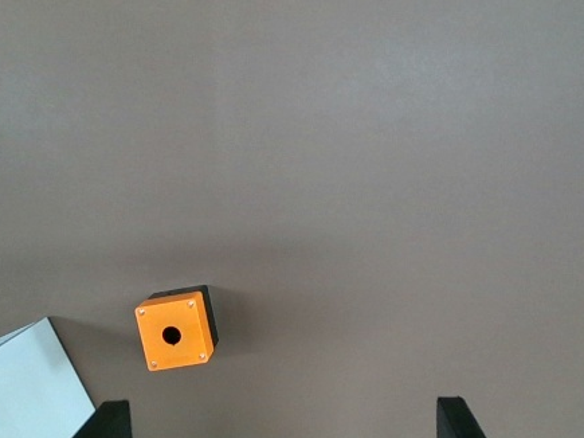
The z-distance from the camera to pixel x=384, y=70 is 23.5 inches.
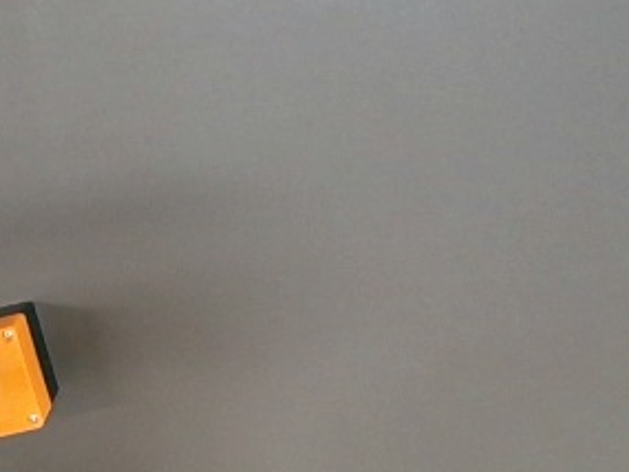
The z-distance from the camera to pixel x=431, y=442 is 27.1 inches.
